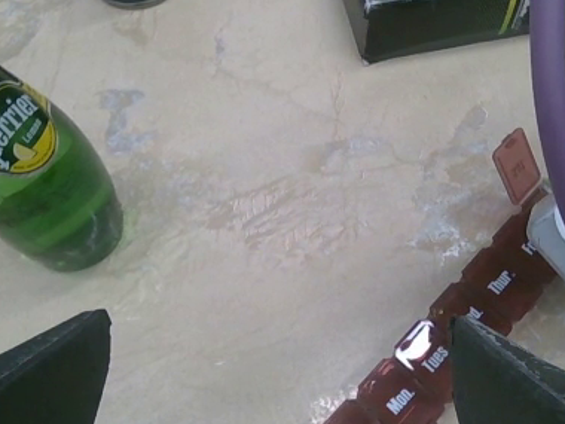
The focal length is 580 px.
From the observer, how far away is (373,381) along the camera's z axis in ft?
0.940

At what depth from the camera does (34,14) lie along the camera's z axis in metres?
0.459

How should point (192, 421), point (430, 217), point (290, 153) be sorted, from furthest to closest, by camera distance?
point (290, 153) → point (430, 217) → point (192, 421)

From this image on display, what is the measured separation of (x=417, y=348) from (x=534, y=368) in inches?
7.85

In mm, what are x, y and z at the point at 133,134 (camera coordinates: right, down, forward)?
(-101, -52, 399)

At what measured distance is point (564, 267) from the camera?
0.644 feet

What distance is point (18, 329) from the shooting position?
34.0 centimetres

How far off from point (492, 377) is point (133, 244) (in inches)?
11.21

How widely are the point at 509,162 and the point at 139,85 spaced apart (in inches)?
10.13

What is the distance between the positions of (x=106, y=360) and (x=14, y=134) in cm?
14.8

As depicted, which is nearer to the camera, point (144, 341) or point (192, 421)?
point (192, 421)

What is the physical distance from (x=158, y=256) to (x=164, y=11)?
0.673 ft

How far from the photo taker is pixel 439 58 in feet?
1.354

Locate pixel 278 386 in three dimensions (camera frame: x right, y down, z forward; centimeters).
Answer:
(-0.2, 9.5, 31.4)

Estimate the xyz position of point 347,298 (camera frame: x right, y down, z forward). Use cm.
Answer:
(3.8, 5.0, 33.5)

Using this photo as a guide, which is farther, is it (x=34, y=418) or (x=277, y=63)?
(x=277, y=63)

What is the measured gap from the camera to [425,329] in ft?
0.978

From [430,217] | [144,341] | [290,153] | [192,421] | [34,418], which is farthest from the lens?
[290,153]

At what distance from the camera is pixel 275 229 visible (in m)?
0.358

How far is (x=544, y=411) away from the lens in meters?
0.085

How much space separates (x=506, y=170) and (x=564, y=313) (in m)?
0.088

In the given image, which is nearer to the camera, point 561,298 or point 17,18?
point 561,298

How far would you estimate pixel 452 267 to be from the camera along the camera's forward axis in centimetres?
33.9
